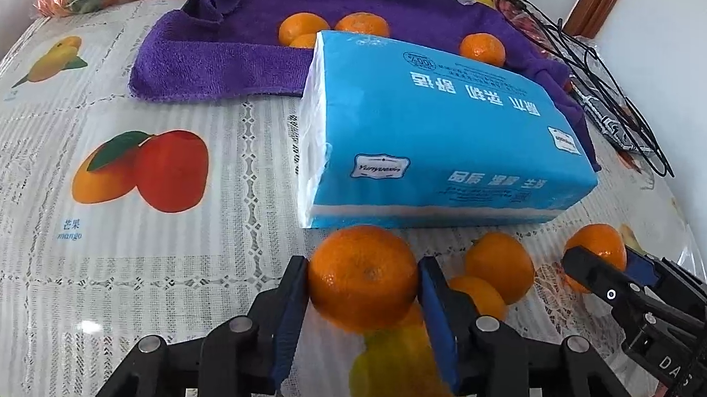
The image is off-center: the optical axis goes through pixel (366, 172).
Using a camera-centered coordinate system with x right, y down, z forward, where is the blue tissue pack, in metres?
[0.018, -0.018, 0.110]
